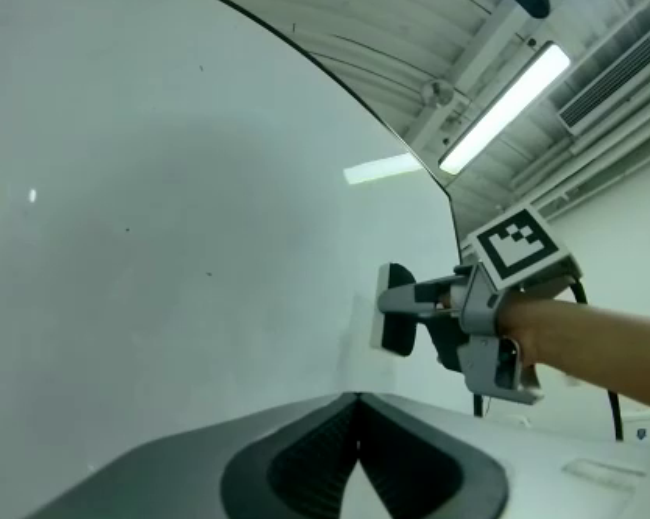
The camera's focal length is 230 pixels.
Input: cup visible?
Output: no
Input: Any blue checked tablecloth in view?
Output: no
